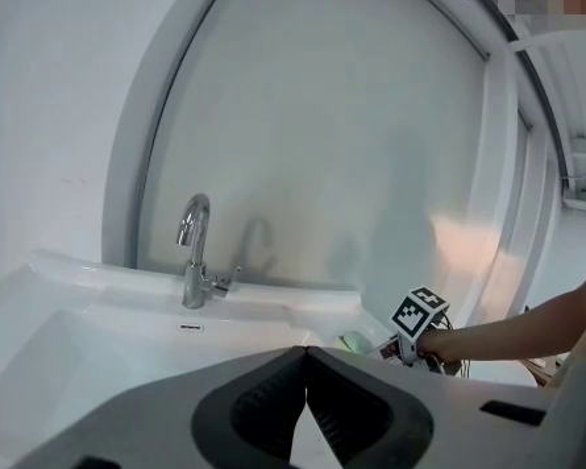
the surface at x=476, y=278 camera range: 89 centimeters
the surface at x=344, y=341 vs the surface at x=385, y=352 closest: the surface at x=385, y=352
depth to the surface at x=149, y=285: 42 centimeters
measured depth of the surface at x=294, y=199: 65 centimeters
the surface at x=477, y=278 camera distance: 89 centimeters
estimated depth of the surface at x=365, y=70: 63 centimeters
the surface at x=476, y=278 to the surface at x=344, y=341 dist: 106 centimeters
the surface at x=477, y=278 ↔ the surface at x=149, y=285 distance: 153 centimeters
